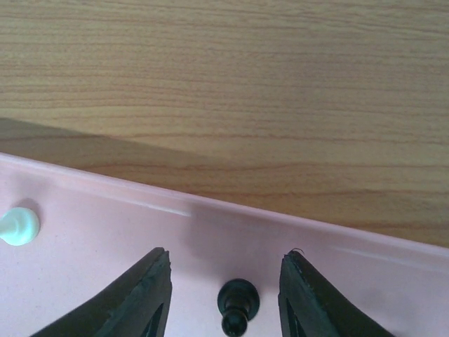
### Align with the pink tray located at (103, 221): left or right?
left

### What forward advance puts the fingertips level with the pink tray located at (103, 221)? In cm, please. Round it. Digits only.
2

